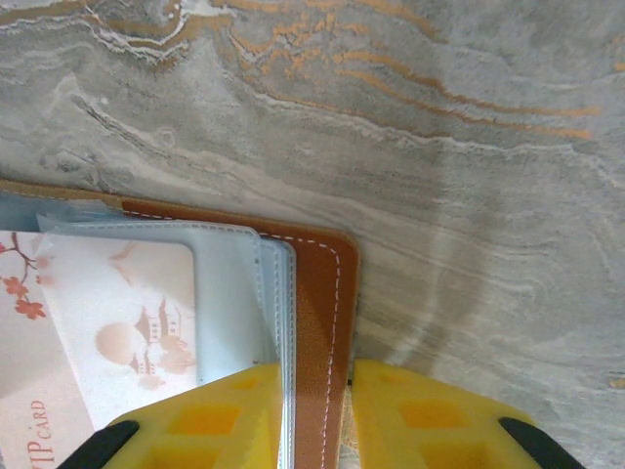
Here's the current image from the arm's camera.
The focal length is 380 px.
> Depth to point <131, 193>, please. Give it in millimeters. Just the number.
93
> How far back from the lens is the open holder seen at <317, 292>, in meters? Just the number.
0.083
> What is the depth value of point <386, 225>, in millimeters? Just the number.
77
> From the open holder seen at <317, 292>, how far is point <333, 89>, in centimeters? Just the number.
4.2
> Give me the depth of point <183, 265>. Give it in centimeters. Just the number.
8.4
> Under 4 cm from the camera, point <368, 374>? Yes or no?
No
